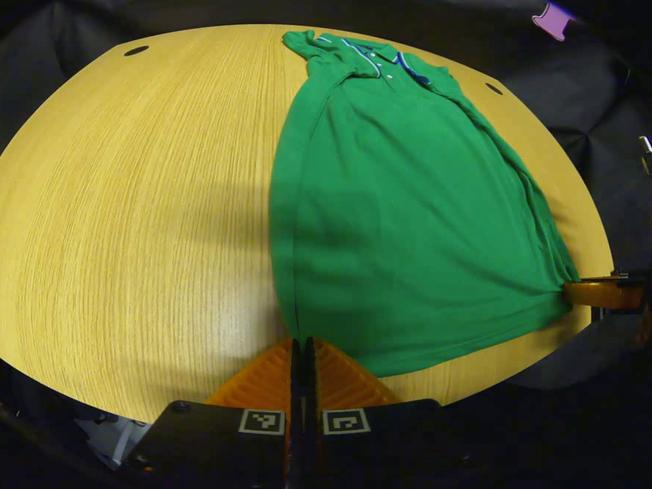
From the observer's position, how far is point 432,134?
0.181m

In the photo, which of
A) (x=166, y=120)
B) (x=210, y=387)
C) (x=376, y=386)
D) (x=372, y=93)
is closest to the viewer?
(x=376, y=386)

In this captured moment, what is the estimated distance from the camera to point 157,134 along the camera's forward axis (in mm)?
133

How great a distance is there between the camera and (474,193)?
17.2 centimetres

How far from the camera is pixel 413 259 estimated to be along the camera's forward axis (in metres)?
0.142

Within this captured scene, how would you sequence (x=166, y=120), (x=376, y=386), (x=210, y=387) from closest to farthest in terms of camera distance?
(x=376, y=386) → (x=210, y=387) → (x=166, y=120)

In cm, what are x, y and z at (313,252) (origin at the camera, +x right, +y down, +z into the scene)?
(-0.7, 0.5, 13.1)

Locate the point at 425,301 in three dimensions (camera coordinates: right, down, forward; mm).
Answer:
(65, 42, 138)

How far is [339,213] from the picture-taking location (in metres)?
0.137

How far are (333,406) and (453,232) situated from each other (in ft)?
0.476

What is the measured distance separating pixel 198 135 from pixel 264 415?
0.195m

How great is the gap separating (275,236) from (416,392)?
0.511 feet

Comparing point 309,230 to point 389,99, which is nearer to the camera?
point 309,230

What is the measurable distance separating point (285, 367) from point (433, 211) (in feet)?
0.469

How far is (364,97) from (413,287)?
0.189m

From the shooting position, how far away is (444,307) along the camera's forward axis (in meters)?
0.140

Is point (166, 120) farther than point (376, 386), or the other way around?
point (166, 120)

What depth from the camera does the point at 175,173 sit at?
0.427 ft

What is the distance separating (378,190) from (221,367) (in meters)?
0.158

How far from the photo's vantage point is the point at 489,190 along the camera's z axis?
0.177 m

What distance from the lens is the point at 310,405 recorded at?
6.3cm

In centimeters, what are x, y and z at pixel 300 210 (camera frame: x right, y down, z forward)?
(-1.5, -2.3, 13.4)
